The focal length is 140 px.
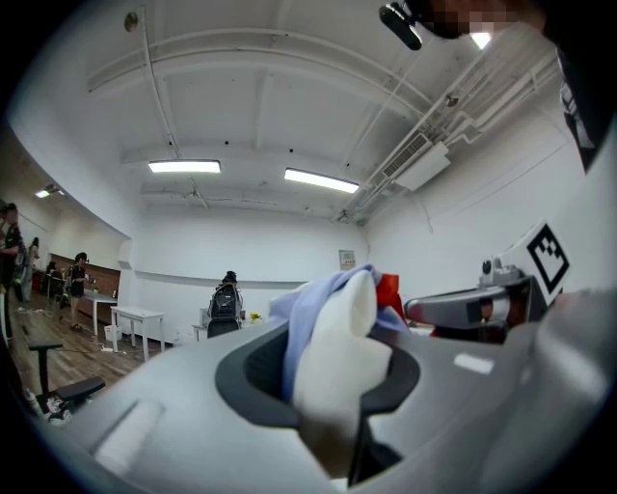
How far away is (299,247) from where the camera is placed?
3.210 metres

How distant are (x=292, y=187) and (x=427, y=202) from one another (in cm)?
263.4

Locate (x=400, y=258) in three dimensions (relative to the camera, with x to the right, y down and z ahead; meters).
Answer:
(1.820, 0.248, 2.732)

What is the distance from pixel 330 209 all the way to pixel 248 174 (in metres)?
1.876

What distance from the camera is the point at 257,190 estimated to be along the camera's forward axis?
2862 mm

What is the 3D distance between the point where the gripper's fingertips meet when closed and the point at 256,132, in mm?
2491

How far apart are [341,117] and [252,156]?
1.516 m

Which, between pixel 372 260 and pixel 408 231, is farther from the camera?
pixel 372 260

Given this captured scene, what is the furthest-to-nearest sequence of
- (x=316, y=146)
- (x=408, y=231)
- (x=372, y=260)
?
(x=372, y=260), (x=408, y=231), (x=316, y=146)

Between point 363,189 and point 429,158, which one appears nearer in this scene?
point 429,158

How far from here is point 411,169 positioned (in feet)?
5.950

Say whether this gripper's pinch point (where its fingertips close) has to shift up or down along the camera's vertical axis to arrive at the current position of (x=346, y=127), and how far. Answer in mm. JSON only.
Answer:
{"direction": "up", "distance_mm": 1827}

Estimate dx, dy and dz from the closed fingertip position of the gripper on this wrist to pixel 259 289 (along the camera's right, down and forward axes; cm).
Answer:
(-106.2, 82.8, 264.6)

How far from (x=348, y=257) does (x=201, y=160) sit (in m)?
3.423

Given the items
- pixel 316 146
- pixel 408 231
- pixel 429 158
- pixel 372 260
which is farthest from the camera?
pixel 372 260

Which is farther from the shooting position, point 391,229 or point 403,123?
point 391,229

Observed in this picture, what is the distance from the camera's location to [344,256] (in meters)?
3.483

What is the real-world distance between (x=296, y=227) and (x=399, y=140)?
2676 mm

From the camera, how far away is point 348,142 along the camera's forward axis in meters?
2.032

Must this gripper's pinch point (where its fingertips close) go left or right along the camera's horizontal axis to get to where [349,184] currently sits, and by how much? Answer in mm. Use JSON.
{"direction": "right", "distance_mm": 574}

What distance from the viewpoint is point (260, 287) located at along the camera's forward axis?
2.780 m

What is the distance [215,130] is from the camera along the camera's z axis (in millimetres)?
1605

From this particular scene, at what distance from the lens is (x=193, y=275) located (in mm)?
2382

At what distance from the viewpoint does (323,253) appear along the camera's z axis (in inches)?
131.53

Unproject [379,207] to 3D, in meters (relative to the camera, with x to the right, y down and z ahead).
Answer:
(1.622, -0.927, 3.284)

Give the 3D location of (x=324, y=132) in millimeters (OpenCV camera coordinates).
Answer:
(182, -1724, 1875)

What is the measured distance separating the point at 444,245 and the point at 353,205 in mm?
2162
